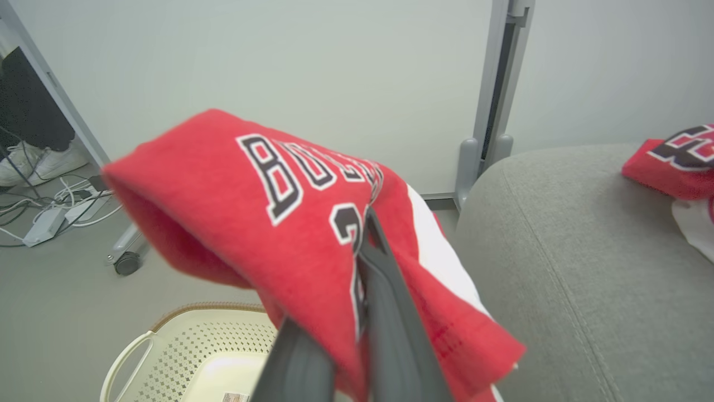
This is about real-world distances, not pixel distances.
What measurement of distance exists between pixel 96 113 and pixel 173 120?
19.6 cm

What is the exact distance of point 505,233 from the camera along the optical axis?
0.316 meters

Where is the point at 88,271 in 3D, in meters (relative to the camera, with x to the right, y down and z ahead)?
(-0.779, 0.215, 0.767)

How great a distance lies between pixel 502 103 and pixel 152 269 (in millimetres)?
995

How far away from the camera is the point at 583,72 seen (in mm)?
542

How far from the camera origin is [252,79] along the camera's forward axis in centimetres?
58.0

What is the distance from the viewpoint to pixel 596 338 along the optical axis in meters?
0.193

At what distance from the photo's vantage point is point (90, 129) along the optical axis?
0.669m

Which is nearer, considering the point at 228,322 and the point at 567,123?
the point at 228,322

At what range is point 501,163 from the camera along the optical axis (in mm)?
408

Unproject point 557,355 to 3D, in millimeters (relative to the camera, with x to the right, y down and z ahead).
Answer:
(161, 125, 207)

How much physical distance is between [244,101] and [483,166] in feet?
1.984

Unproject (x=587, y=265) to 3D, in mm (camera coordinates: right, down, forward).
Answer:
(205, 59, 231)

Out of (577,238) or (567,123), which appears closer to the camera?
(577,238)

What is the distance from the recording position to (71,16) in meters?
0.509

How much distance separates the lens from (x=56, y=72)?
580mm

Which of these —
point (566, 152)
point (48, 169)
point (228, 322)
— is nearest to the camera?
point (566, 152)

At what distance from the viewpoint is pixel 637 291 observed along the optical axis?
0.655 ft

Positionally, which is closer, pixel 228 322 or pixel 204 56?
pixel 228 322

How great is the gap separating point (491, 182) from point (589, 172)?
11.4 cm

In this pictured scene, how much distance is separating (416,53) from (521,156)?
0.958 feet

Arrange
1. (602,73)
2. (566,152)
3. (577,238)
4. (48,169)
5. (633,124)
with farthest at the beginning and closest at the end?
(48,169), (633,124), (602,73), (566,152), (577,238)

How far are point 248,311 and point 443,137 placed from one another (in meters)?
0.548
